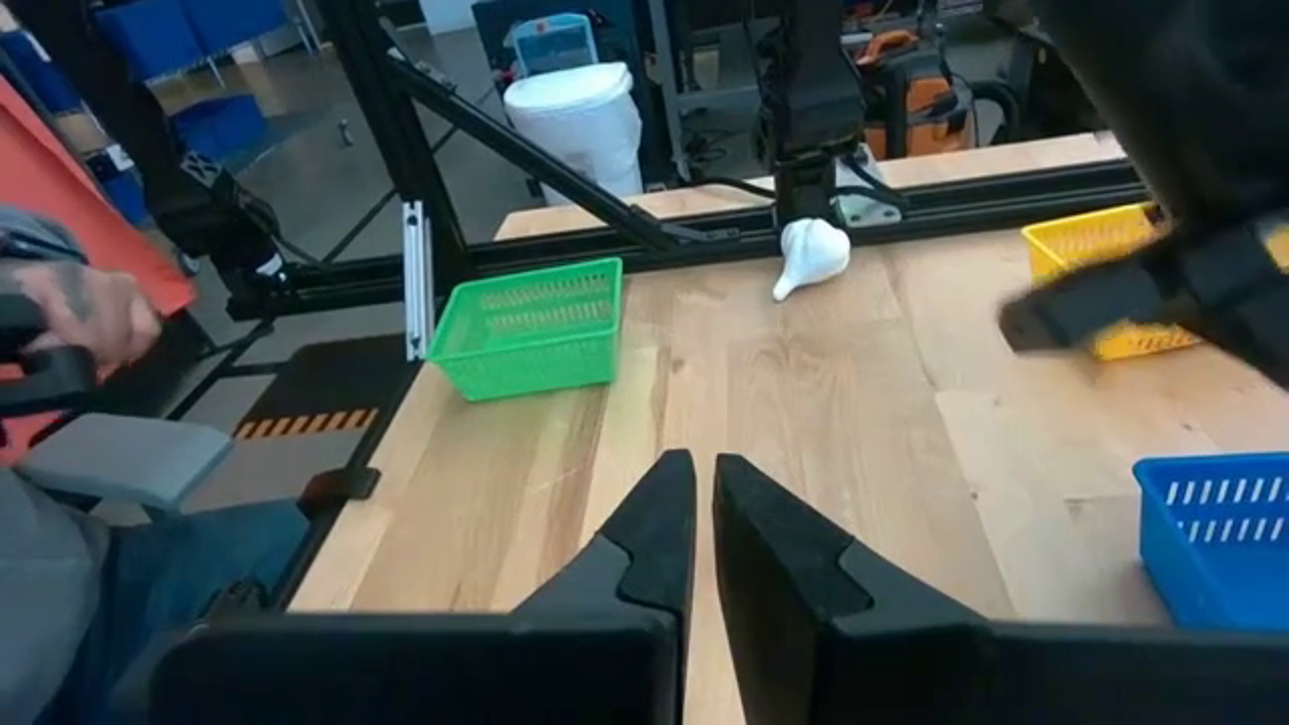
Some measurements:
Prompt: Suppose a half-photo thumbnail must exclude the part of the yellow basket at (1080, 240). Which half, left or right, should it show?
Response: left

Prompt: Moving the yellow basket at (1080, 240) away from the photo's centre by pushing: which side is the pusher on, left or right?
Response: left

